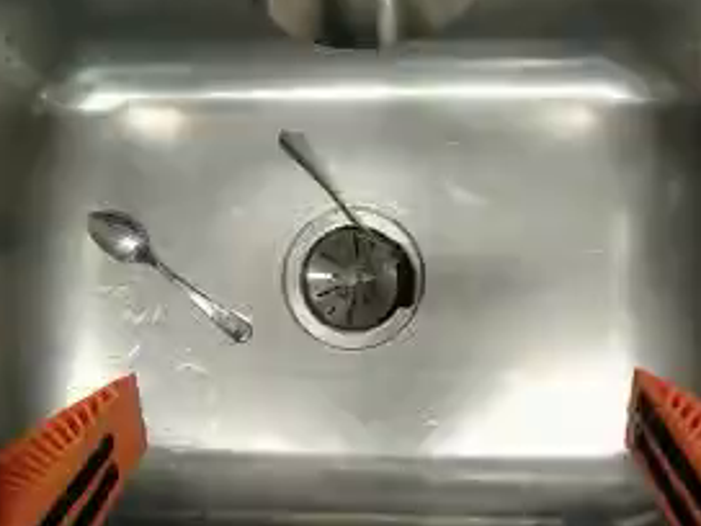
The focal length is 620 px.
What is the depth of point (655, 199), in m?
0.478
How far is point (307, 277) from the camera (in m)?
0.510
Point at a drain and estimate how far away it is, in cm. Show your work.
Location: (351, 284)
Endpoints: (284, 279), (421, 279)
Apparent size = 421 - 284 = 137 px
Actual size ≈ 11.3 cm
Depth = focal length × actual size / apparent size = 620 × 11.3 / 137 = 51.1 cm
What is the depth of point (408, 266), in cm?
50.6
